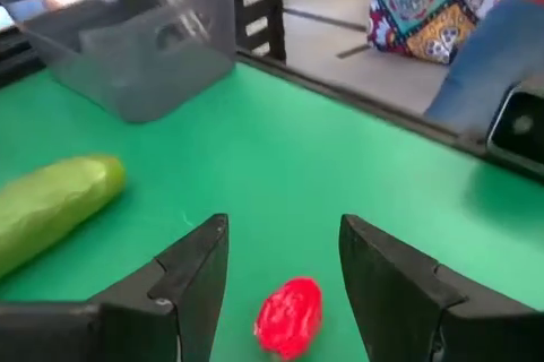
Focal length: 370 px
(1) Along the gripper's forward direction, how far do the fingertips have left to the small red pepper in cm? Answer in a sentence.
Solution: I'd say 2.0 cm.
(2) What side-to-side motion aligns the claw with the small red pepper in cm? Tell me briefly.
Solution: From here, 0.4 cm to the right.
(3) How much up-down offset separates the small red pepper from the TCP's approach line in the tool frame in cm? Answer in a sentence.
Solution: You need 5.2 cm down.
